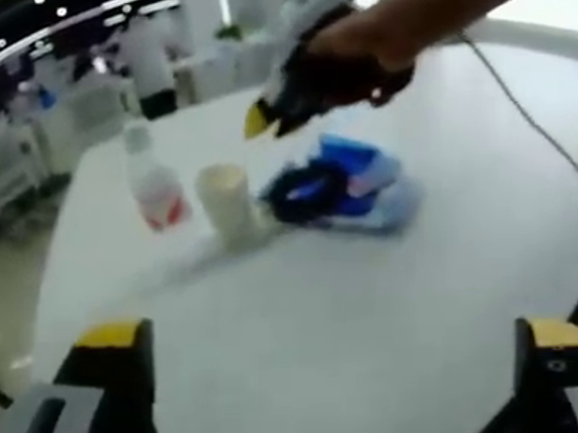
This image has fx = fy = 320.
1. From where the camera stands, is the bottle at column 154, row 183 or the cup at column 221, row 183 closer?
The bottle.
